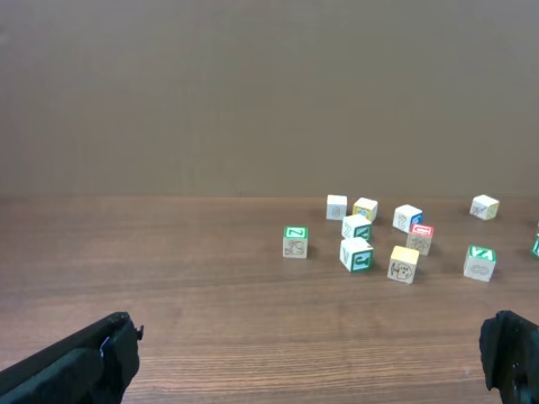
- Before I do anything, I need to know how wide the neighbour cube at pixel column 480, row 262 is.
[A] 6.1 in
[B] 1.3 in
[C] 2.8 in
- [B]
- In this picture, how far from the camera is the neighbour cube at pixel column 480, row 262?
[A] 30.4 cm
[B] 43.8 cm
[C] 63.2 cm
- [B]
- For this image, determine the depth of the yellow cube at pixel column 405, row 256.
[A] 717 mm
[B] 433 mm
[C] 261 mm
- [B]
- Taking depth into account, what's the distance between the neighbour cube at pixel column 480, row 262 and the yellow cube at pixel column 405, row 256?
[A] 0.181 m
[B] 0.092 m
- [B]
